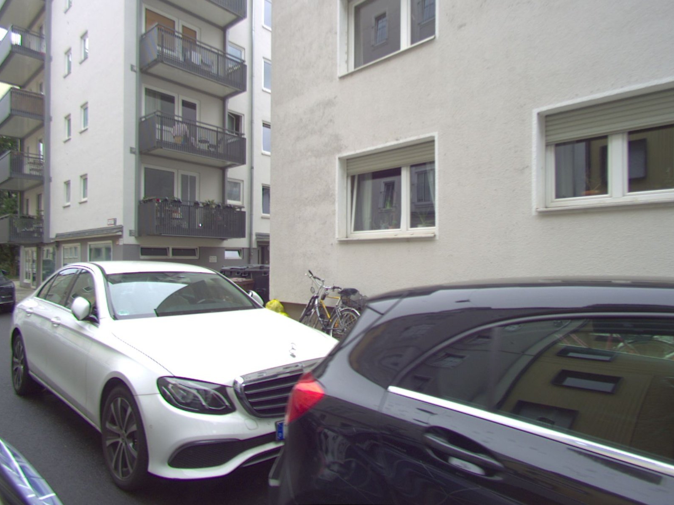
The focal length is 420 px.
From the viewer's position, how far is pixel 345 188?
7.50 m

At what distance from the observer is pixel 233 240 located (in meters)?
17.4

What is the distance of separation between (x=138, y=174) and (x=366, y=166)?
10274 millimetres

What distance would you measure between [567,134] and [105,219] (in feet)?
49.5

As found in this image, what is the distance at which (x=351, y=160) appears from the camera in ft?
24.5

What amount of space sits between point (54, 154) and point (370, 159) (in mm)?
18481

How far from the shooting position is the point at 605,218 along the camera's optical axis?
4.55 meters

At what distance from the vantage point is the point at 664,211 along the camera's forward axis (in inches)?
165

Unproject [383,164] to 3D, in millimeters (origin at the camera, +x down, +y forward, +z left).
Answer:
(-1420, 6928, -772)

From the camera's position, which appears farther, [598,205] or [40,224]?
[40,224]

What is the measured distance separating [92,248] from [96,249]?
240mm

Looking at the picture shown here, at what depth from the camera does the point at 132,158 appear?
1447 cm

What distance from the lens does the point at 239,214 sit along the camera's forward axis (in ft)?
52.1

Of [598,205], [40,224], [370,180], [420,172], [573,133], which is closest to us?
[598,205]

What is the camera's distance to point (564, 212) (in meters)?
4.86

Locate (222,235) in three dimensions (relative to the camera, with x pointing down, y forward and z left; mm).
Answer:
(-592, 15359, 4172)

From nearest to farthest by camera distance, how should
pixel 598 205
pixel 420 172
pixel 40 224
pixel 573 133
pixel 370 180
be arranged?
pixel 598 205, pixel 573 133, pixel 370 180, pixel 420 172, pixel 40 224

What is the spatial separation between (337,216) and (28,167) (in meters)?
19.7

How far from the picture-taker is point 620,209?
14.7 ft

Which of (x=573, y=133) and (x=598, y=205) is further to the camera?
(x=573, y=133)

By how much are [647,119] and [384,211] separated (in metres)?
3.78

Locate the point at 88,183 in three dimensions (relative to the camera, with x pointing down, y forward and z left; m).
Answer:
(-2.58, 16.39, 9.58)
